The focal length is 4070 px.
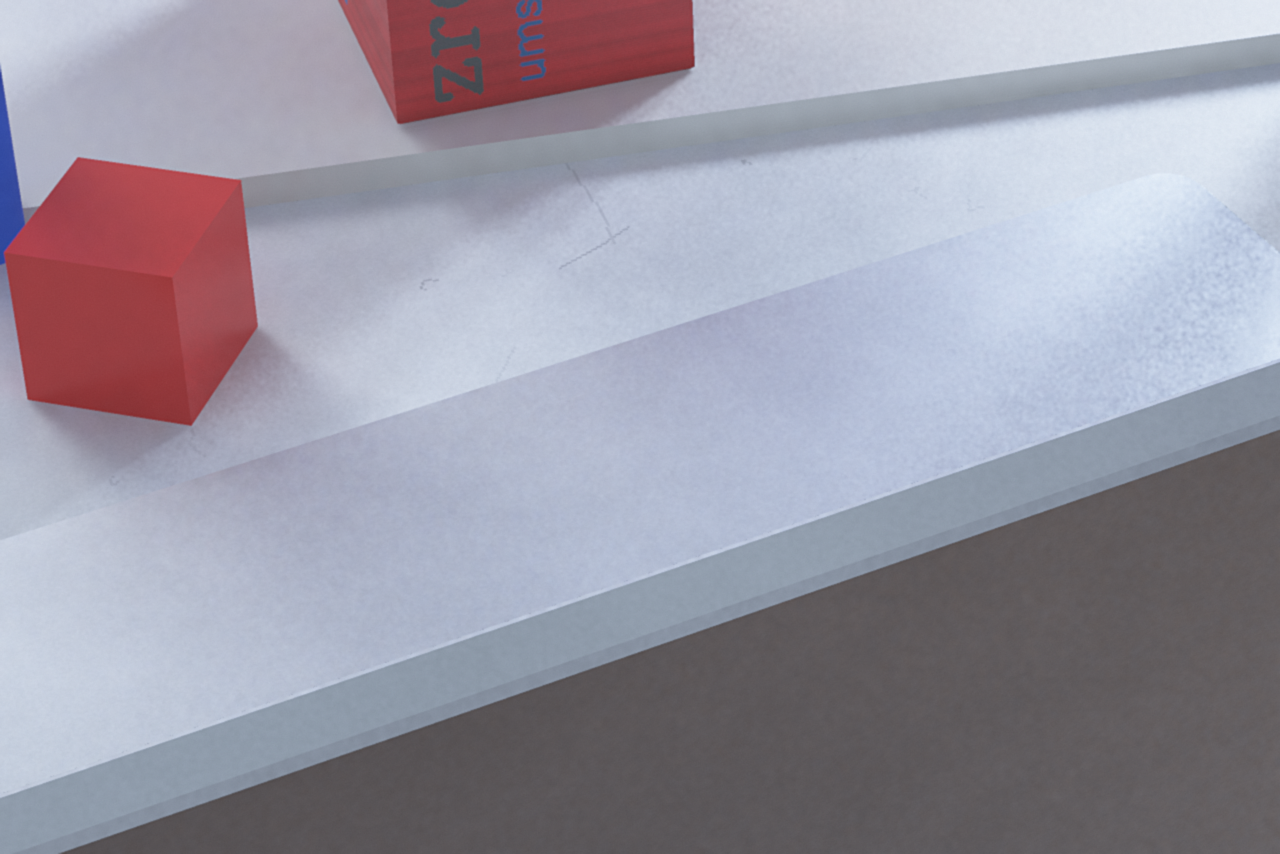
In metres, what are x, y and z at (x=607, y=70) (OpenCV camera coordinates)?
(-0.007, -0.076, 0.869)

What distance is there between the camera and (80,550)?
741 millimetres

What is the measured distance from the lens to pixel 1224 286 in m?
0.79

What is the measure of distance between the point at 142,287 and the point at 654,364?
0.10 metres

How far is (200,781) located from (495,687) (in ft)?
0.10

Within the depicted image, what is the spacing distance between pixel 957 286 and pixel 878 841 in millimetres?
356

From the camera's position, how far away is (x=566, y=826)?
1.360ft

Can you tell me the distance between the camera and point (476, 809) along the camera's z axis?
0.40 m

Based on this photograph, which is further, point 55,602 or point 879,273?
point 879,273

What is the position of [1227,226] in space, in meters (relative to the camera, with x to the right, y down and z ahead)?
(0.117, -0.040, 0.811)

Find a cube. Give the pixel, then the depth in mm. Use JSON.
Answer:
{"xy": [132, 290], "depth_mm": 775}

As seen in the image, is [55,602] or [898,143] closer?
[55,602]

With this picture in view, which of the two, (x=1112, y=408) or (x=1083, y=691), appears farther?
(x=1112, y=408)

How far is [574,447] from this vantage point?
760mm

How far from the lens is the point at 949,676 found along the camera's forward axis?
0.43m

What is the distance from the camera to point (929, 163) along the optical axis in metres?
0.86

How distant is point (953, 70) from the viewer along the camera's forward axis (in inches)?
34.31

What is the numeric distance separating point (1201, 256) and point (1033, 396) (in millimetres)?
58
